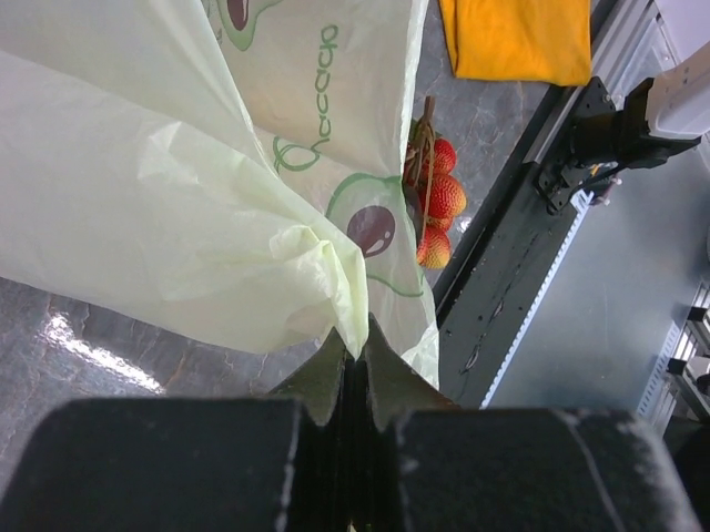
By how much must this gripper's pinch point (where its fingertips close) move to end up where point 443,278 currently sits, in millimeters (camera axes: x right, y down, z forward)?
(95, -6, 346)

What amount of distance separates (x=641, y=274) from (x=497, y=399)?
37.0 cm

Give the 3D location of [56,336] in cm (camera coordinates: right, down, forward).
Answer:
(-21.6, 4.9, 30.4)

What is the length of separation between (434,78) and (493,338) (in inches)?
12.19

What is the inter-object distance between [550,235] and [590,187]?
118mm

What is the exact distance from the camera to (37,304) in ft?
0.97

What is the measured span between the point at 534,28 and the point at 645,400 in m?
0.64

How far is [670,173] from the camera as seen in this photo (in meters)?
0.74

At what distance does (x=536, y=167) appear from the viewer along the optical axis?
552 millimetres

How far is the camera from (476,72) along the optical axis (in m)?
0.48

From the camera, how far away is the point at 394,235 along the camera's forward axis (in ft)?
0.62

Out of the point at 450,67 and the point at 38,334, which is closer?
the point at 38,334

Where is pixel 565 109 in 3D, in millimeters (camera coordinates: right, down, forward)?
(270, -210, 570)

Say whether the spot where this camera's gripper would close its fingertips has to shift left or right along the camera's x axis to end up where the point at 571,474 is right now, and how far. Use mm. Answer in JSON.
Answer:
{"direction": "right", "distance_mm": 16}

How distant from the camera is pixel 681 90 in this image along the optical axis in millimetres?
403

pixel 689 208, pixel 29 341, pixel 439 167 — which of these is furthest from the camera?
pixel 689 208

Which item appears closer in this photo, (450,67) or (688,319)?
(450,67)

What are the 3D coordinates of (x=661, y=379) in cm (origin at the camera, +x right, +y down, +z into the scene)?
(53.9, 20.1, 77.2)

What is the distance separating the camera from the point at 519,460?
31mm

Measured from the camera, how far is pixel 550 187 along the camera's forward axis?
562 mm

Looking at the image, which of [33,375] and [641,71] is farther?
[641,71]

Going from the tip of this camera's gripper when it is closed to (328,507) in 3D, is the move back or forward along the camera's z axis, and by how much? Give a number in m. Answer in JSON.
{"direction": "back", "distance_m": 0.089}

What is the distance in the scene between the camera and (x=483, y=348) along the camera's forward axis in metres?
0.52

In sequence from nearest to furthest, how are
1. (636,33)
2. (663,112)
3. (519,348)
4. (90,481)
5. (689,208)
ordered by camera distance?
(90,481) < (663,112) < (519,348) < (636,33) < (689,208)

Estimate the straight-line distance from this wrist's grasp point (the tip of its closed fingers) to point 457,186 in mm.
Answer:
238

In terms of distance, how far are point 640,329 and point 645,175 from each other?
255 mm

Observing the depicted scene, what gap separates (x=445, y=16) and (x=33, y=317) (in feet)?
1.53
